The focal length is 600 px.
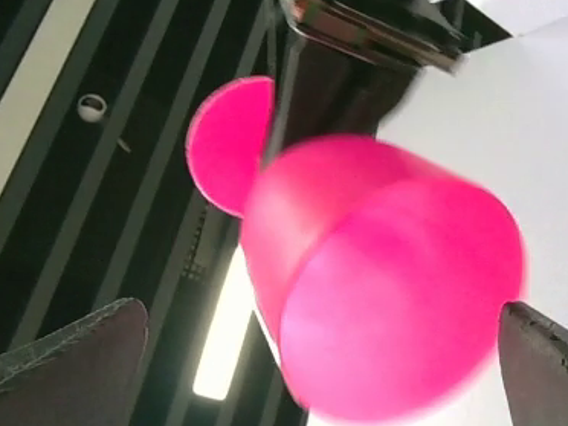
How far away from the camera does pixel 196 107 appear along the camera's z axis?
195.4 centimetres

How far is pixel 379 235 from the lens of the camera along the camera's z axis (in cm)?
17.4

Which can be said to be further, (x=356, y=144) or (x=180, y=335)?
(x=180, y=335)

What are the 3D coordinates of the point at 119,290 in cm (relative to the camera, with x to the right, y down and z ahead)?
(-44.8, 21.5, 169.9)

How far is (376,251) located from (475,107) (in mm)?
839

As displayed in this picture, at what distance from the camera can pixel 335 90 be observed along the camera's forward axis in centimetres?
24.5

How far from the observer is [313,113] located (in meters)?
0.25

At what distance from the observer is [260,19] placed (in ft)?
7.12

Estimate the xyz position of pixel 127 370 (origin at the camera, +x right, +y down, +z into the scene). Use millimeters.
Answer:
(-36, 36, 142)

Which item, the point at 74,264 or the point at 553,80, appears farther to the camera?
the point at 74,264

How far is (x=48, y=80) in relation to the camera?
166.8 centimetres

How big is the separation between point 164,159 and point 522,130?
1.21 m

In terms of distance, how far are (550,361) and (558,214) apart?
70.8 cm

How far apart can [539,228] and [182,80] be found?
141.5 centimetres

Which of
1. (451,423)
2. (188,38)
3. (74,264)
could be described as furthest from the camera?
(188,38)

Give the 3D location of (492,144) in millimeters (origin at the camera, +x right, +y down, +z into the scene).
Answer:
(318, -105, 879)

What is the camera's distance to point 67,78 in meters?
1.70

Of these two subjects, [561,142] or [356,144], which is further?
[561,142]

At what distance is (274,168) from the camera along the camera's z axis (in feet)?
0.74

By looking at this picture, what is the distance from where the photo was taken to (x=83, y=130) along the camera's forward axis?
173.5 cm

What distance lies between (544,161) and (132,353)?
0.76 metres

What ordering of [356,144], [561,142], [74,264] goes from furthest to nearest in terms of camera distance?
1. [74,264]
2. [561,142]
3. [356,144]

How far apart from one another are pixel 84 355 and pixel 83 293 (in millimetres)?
1627
